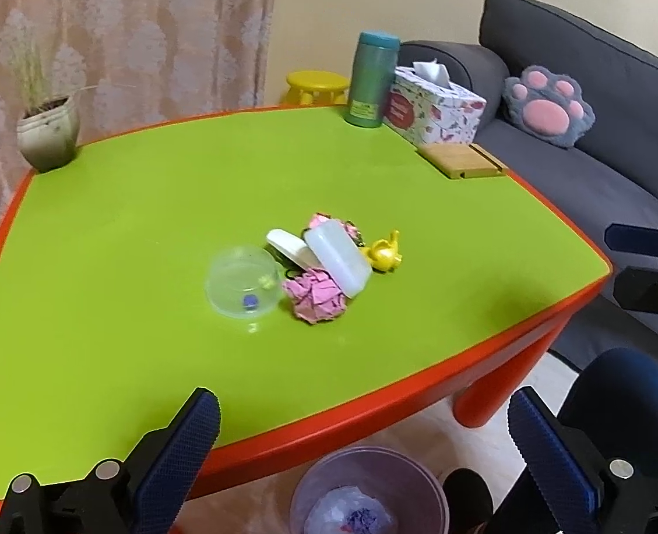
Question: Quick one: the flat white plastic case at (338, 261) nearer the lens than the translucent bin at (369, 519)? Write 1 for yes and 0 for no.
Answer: 1

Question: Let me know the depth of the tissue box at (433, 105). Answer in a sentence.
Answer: Measured from the camera, the tissue box at (433, 105) is 460 mm away.

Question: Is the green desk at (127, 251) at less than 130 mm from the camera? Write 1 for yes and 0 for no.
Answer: 0

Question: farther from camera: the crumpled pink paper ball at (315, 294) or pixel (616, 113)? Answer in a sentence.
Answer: Given the crumpled pink paper ball at (315, 294) and pixel (616, 113), the farther one from the lens is pixel (616, 113).

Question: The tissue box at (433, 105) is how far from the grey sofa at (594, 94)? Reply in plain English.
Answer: Straight-line distance, the grey sofa at (594, 94) to the tissue box at (433, 105): 755 mm.

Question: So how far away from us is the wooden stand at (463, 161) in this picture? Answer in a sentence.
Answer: From the viewpoint of this photo, the wooden stand at (463, 161) is 475 mm away.

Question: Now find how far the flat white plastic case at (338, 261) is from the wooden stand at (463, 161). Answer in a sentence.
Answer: A straight line from the wooden stand at (463, 161) to the flat white plastic case at (338, 261) would be 330 mm long.

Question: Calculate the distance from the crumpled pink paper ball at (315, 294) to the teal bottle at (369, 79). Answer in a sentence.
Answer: The distance separating the crumpled pink paper ball at (315, 294) and the teal bottle at (369, 79) is roughly 414 mm.

